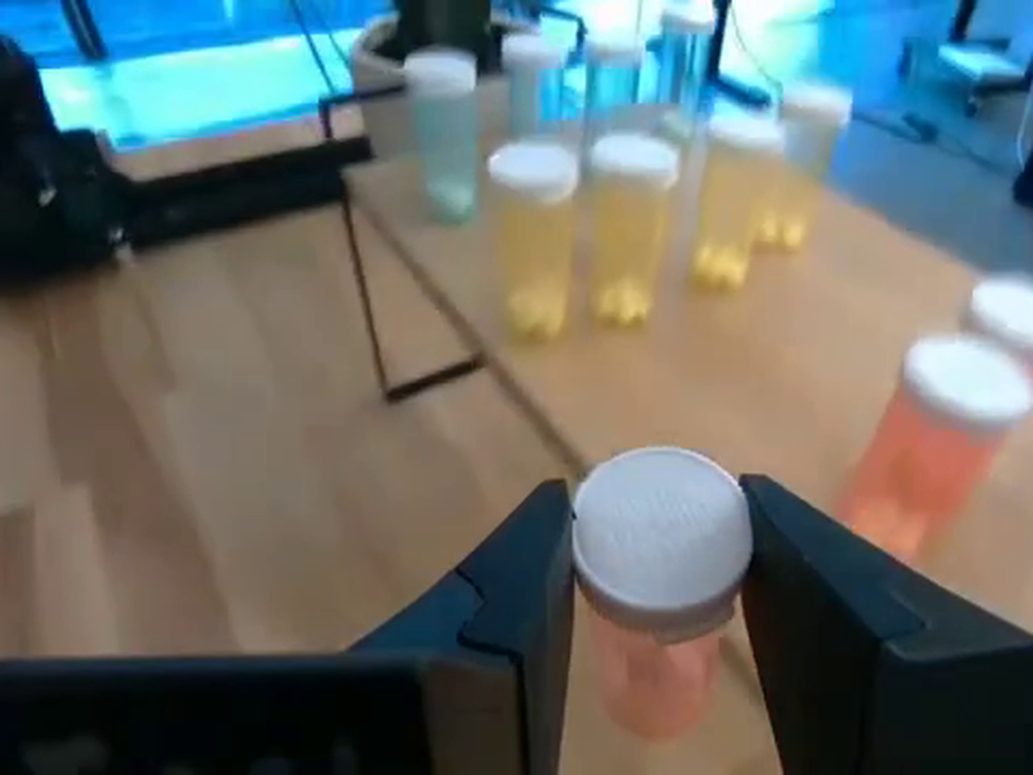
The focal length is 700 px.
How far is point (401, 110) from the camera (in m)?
0.459
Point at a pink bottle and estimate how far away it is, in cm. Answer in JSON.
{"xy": [967, 390], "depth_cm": 14.3}
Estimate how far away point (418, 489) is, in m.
0.373
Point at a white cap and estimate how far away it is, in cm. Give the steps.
Pixel: (659, 506)
Endpoints: (662, 448), (662, 640)
Size in pixels = 640 - 448 = 192 px
Physical size ≈ 2.6 cm
Depth = focal length · physical size / size in pixels = 700 · 2.6 / 192 = 9.5 cm
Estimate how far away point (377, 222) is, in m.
0.299
